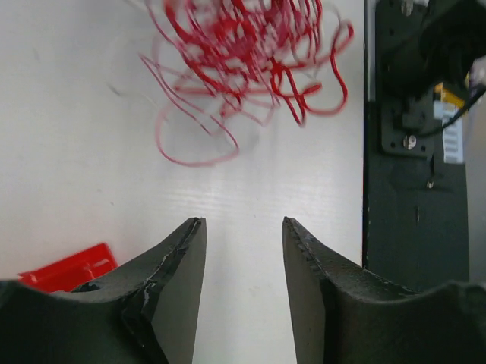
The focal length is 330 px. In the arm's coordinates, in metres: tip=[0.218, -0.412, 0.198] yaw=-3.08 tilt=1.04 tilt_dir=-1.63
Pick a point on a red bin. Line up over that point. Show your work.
Red bin: at (69, 270)
Where the gripper would land: (210, 232)
Error right in the picture: about -0.112 m
Error up in the picture: about -0.029 m
Picture right, in the arm's axes = (cos(yaw), sin(yaw)) = (cos(-3.08), sin(-3.08)) = (-0.998, -0.062)
Picture up, in the arm's axes = (-sin(yaw), cos(yaw)) = (0.062, -0.998)
Move = error right * picture right + error up * picture up = -0.112 * (-0.998, -0.062) + (-0.029) * (0.062, -0.998) = (0.110, 0.036) m
Goal = tip + move = (0.218, -0.412) + (0.110, 0.036) = (0.328, -0.376) m
Length of the move = sqrt(0.110^2 + 0.036^2) = 0.116 m
Lined up already (within 0.02 m)? 0.116 >= 0.02, so no
